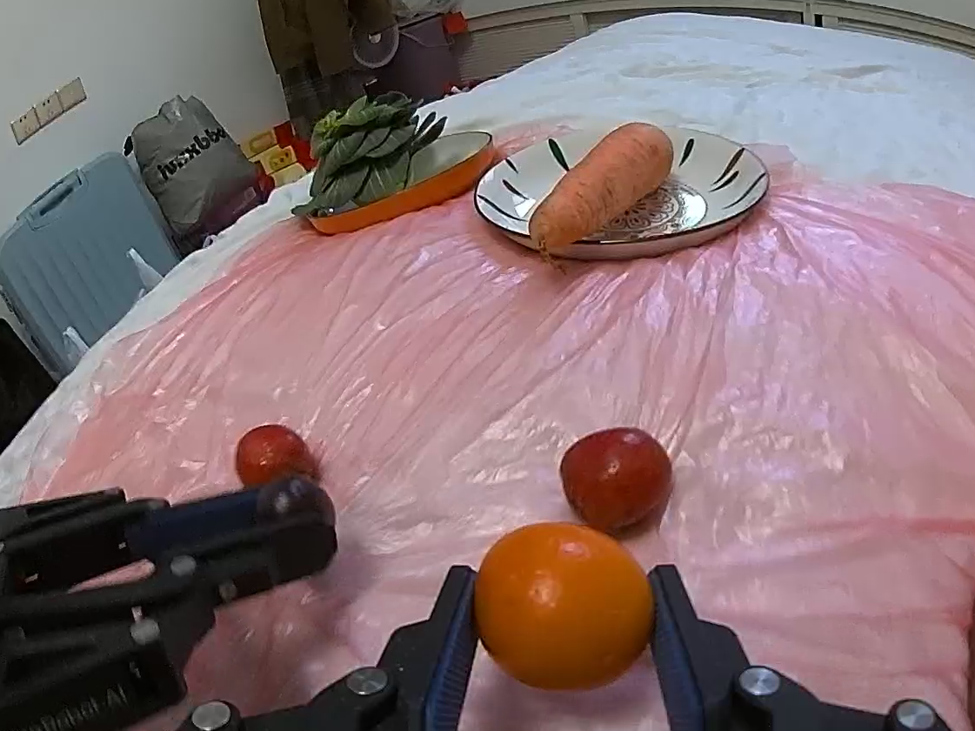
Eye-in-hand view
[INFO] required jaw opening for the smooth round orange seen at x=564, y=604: 3.5 centimetres.
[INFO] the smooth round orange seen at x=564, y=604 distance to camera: 9.5 centimetres.
